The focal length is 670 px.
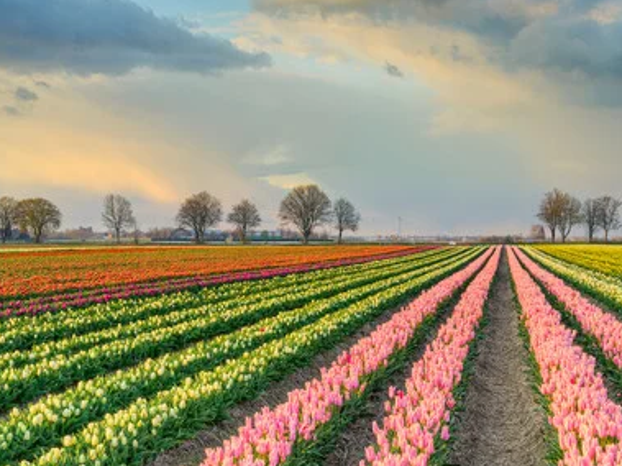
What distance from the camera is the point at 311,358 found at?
55.6 feet

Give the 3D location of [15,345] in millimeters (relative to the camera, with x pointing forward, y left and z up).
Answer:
(20116, 7317, -3158)

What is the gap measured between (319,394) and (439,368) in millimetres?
2345

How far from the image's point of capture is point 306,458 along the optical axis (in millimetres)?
8878

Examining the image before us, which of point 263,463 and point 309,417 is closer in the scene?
point 263,463

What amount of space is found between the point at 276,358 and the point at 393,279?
23.1m

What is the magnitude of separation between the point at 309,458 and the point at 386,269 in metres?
39.4

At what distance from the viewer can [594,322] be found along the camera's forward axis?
15475mm

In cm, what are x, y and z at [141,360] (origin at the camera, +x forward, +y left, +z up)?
(1781, 386, -323)

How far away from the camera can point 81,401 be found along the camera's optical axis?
12060 mm

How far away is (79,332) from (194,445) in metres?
12.5

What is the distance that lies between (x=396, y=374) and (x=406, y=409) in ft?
16.9

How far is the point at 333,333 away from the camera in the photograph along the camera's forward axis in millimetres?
18837

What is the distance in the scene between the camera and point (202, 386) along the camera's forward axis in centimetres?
1215

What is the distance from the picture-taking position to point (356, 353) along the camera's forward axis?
1342 cm

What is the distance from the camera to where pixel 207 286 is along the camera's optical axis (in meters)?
36.2

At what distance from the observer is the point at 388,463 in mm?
6899

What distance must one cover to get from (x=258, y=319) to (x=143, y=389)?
35.0 ft

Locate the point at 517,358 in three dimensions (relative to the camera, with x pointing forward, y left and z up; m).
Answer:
(16.86, -5.40, -3.31)

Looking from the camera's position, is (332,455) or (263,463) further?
(332,455)
